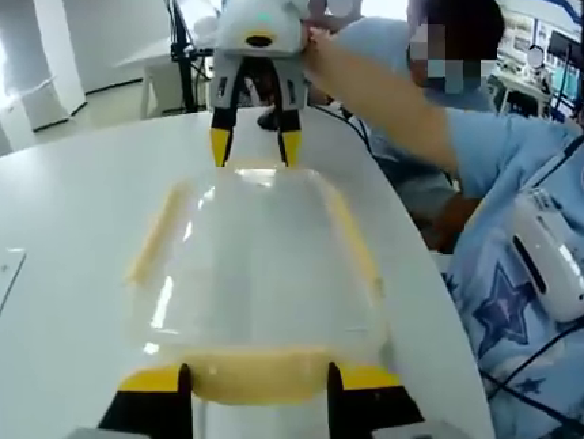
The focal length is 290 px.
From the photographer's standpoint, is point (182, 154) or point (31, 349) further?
point (182, 154)

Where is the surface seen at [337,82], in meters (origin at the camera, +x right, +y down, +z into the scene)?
(0.071, -0.199, 0.382)

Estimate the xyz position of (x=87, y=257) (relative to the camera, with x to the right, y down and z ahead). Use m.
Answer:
(-0.259, 0.047, 0.297)

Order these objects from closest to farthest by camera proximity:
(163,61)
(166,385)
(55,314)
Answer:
(166,385) → (55,314) → (163,61)

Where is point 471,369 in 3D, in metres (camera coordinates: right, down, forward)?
(0.183, 0.141, 0.213)

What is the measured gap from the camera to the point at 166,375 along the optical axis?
0.281 feet

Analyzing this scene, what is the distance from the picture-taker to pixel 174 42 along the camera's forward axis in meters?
0.69

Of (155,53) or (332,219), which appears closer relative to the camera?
(332,219)

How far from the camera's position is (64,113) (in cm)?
277.4

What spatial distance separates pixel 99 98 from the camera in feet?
11.38

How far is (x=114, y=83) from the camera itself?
11.854 feet

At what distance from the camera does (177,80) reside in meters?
2.31

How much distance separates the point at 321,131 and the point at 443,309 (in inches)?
16.06

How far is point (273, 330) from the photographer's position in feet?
0.66

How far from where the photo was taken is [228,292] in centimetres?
22.1

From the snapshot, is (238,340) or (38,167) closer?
(238,340)

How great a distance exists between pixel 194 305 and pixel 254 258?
0.219 feet

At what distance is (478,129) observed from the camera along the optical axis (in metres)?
0.35

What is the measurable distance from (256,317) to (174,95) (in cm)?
280.7

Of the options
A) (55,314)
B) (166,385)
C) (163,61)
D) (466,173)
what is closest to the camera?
(166,385)

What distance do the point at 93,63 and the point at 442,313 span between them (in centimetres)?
512.0

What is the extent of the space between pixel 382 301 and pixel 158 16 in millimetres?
4713
